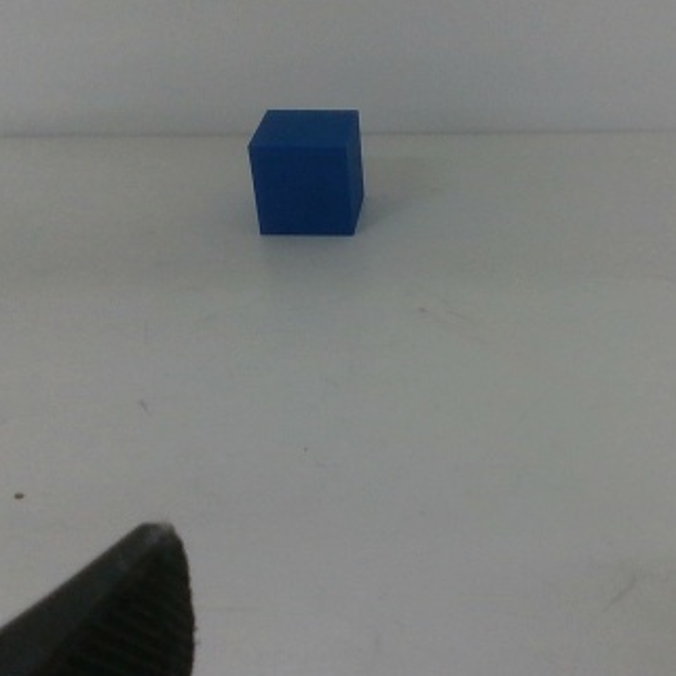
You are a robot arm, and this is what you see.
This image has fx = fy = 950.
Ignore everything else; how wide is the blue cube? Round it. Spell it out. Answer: six centimetres
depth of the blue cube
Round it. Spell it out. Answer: forty-nine centimetres
